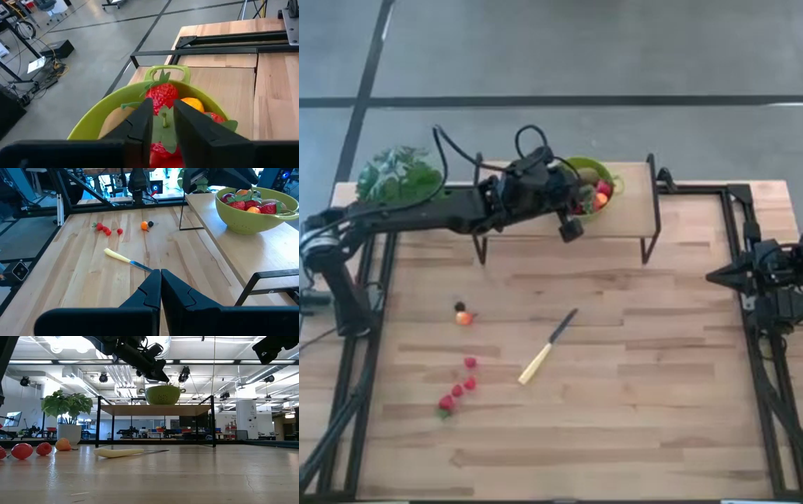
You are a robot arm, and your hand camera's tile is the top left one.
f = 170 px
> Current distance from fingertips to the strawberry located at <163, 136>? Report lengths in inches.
approx 1.0 inches
